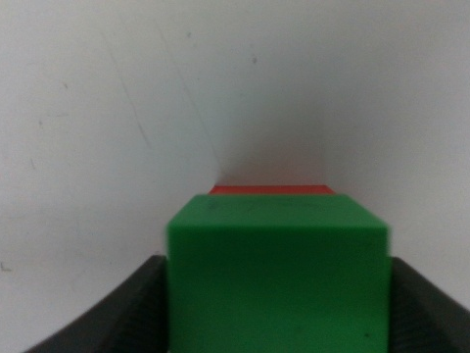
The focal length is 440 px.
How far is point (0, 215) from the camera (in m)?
0.189
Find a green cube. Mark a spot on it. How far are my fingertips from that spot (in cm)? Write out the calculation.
Where the fingertips would meet: pixel (267, 298), depth ≈ 11.9 cm
Green cube: pixel (280, 260), depth ≈ 10.2 cm
Forward = object depth - fingertip depth = 10.2 - 11.9 = -1.7 cm
Right of the fingertips ≈ 0.2 cm
Down from the fingertips ≈ -1.3 cm
Straight-line distance = √(forward² + right² + down²) = √((-1.7)² + 0.2² + (-1.3)²) = 2.1 cm
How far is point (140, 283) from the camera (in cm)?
10.0
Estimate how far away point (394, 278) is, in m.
0.104
